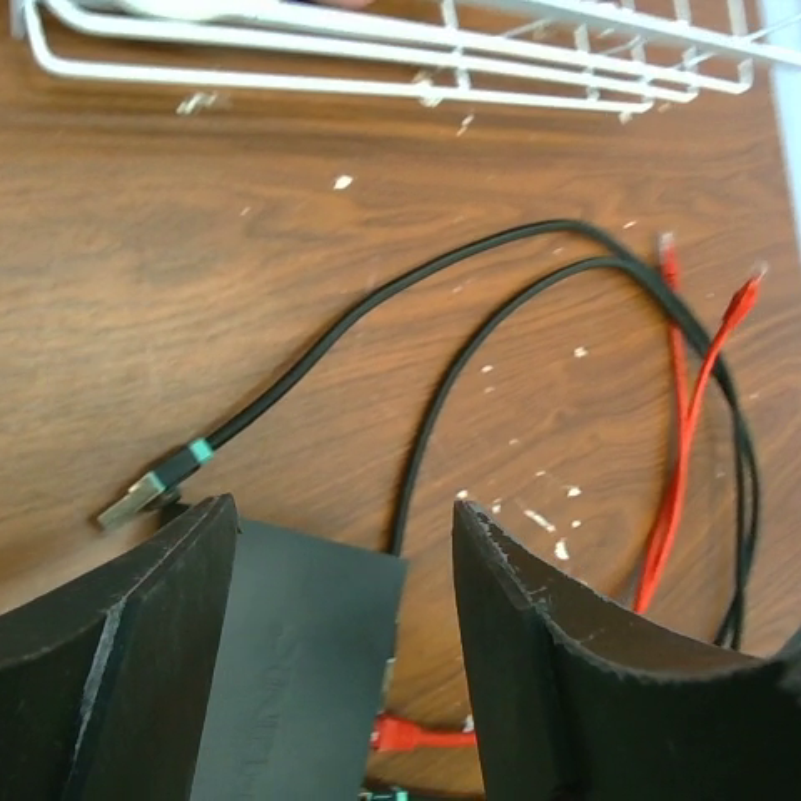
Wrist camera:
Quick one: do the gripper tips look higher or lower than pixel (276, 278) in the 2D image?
The gripper tips are lower in the 2D image.
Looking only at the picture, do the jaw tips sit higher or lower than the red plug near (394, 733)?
In the picture, the jaw tips appear higher than the red plug near (394, 733).
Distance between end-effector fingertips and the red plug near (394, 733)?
17.2 cm in a straight line.
